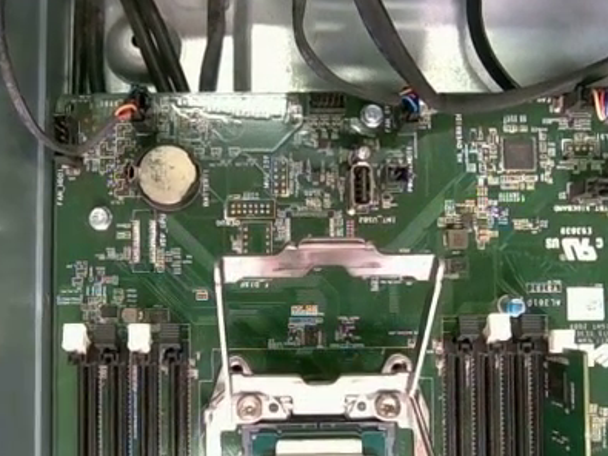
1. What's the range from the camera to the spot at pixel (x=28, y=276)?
19.3 cm
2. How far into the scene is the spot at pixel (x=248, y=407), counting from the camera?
19.8 cm
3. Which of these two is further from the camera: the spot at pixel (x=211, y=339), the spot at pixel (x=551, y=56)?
the spot at pixel (x=551, y=56)
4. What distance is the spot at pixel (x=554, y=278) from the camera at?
21.4 cm
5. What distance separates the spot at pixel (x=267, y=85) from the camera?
23.3 cm
